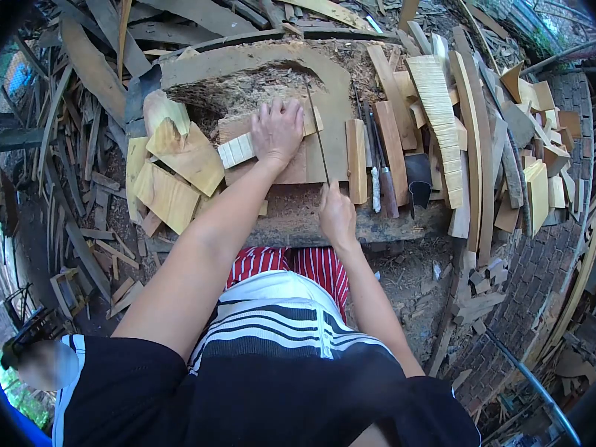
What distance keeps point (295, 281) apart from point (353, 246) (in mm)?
121

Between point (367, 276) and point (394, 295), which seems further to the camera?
point (394, 295)

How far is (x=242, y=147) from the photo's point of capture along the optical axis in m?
0.417

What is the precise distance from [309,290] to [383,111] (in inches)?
18.42

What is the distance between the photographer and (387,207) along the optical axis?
0.570 meters

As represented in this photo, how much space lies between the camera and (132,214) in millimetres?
582

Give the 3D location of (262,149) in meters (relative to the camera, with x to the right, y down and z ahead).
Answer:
(-0.065, -0.135, 0.399)

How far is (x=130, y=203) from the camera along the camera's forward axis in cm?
57.6

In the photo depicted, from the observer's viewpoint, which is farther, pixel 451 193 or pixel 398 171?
pixel 398 171

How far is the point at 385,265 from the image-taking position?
1.346 m

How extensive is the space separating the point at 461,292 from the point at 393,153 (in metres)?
1.406

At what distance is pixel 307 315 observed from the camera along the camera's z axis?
231 millimetres

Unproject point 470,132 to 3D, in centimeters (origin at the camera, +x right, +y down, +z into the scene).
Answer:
(47.2, -25.4, 46.0)

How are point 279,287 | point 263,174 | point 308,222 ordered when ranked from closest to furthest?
point 263,174 → point 279,287 → point 308,222

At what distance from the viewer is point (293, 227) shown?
64.3cm

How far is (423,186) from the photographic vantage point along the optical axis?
0.562 meters

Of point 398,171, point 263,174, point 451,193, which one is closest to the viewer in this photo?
point 263,174

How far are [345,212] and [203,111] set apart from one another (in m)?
0.481

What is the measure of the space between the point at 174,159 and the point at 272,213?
30.8cm

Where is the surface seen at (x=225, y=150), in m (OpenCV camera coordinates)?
(-0.142, -0.143, 0.417)

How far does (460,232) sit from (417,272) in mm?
932

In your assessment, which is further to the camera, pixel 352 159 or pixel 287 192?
pixel 287 192

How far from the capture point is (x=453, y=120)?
17.25 inches
